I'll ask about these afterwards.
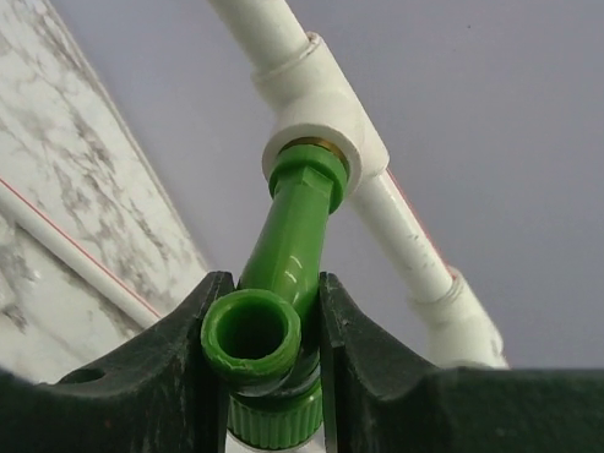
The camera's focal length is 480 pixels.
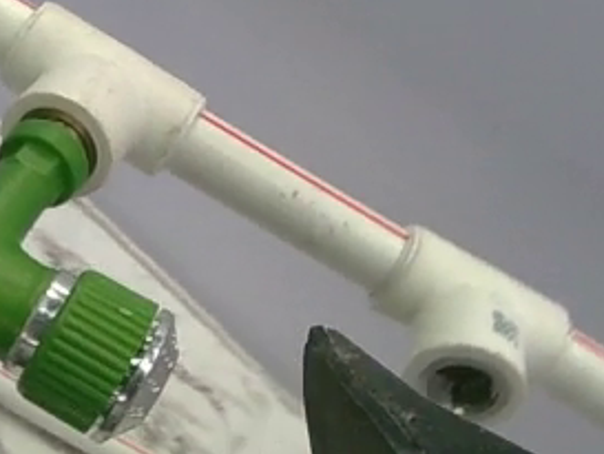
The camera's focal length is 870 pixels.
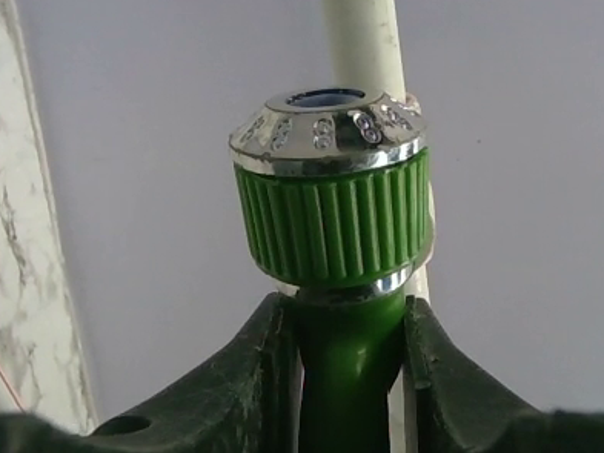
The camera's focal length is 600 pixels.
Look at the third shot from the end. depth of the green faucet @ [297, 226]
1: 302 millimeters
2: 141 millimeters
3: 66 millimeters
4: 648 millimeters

2

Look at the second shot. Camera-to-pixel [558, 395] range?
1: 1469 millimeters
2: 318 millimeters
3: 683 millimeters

2

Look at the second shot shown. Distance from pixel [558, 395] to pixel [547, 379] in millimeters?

11 millimeters

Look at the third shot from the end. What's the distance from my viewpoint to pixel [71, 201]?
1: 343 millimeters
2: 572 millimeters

2

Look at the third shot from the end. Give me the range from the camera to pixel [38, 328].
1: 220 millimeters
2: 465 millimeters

2

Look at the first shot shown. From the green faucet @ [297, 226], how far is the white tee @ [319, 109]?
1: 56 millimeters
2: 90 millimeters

1

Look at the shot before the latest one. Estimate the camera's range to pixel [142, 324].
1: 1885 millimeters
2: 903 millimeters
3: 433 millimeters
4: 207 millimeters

4

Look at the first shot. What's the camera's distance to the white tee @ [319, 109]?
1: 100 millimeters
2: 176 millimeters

2

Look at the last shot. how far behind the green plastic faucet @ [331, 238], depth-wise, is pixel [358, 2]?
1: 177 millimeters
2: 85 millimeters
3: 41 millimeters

2

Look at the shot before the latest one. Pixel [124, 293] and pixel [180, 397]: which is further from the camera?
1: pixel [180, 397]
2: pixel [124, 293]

1

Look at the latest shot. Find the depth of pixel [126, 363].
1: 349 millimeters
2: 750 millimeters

2

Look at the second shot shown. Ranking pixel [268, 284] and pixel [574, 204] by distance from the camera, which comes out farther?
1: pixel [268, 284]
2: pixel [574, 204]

1

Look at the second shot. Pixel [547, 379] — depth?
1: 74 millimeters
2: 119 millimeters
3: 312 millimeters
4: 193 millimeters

3

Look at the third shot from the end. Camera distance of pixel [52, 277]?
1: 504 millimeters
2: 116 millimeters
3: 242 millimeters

1

